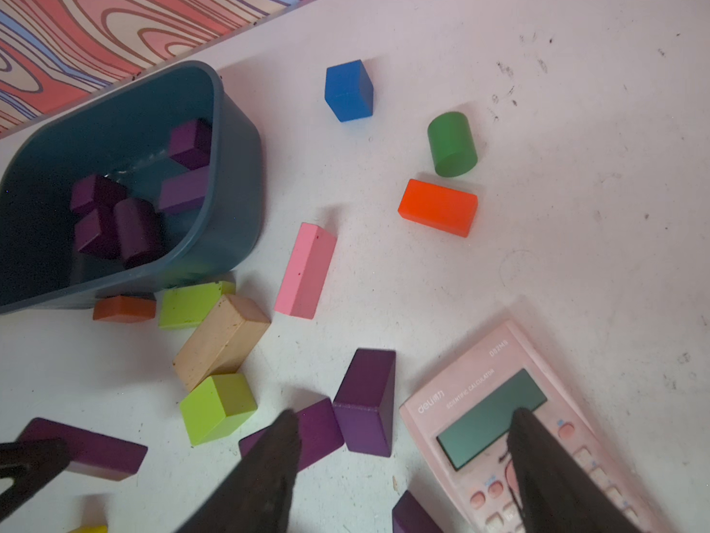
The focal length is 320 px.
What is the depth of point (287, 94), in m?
0.316
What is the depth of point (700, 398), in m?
0.167
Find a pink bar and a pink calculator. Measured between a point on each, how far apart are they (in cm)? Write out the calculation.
Pink bar: at (310, 257), depth ≈ 22.7 cm
Pink calculator: at (458, 411), depth ≈ 18.2 cm
Offset across the image ≈ 12.4 cm
Depth offset = 22.7 - 18.2 = 4.5 cm
Total distance = sqrt(offset across the image^2 + depth offset^2) = sqrt(12.4^2 + 4.5^2) = 13.2 cm
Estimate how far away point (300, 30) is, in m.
0.338
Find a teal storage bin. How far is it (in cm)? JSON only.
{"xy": [108, 140], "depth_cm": 32.0}
